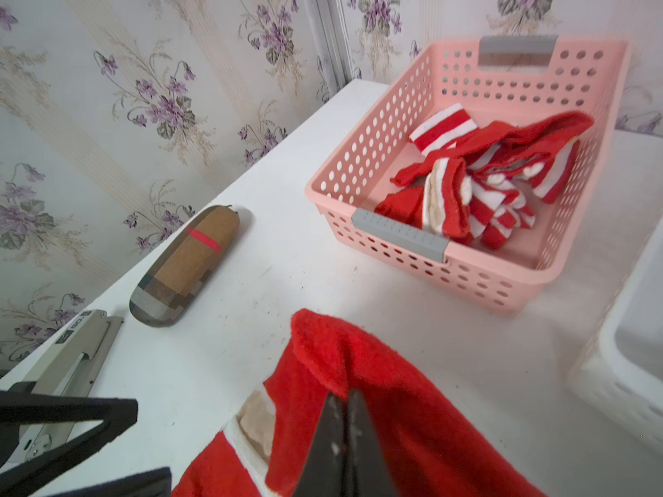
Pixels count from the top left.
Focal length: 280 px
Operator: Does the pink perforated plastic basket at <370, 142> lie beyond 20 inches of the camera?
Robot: No.
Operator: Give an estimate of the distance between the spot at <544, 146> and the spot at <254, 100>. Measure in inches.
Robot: I get 18.0 inches.
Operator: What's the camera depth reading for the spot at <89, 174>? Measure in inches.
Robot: Close to 15.5 inches.
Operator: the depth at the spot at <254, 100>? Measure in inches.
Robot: Roughly 19.9 inches.
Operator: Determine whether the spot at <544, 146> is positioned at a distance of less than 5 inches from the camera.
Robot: No.
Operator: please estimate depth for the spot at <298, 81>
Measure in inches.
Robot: Estimated at 21.5 inches.
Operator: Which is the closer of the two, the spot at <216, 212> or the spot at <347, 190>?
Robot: The spot at <347, 190>, it seems.
